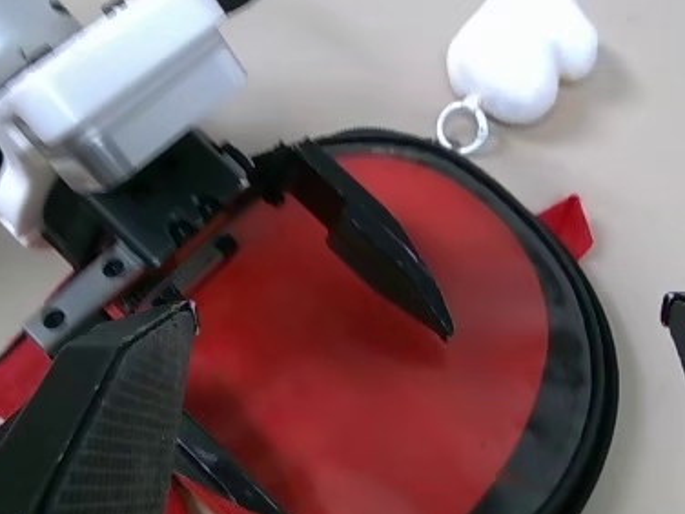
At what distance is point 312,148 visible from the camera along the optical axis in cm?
21.4

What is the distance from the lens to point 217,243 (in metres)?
0.217

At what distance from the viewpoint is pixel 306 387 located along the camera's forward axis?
22.6cm

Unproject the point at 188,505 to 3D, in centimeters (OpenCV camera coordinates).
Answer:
(-4.2, 6.8, 19.5)

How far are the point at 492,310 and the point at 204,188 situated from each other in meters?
0.105

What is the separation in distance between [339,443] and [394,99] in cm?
15.7

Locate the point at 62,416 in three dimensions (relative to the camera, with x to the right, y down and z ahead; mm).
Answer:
(-27, 15, 68)

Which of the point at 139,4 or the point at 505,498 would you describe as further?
the point at 505,498

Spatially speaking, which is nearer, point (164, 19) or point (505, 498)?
point (164, 19)

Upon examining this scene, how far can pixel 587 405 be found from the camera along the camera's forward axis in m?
0.220

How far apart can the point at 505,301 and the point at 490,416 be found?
0.041 metres

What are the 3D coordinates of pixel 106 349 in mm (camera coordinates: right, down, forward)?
(-26, 10, 79)

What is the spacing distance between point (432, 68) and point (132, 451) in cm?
26.9

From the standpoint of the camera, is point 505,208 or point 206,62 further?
point 505,208

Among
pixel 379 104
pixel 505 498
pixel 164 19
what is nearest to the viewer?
pixel 164 19

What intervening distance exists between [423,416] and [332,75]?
0.163 meters

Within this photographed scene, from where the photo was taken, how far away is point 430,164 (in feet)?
0.876

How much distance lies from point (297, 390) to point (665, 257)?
0.153 m

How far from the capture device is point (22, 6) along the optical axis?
0.627ft

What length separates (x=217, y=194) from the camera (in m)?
0.193

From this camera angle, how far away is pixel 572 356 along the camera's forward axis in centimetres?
22.9

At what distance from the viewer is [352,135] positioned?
0.890 feet

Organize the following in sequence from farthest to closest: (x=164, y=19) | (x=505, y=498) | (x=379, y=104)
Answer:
(x=379, y=104) > (x=505, y=498) > (x=164, y=19)
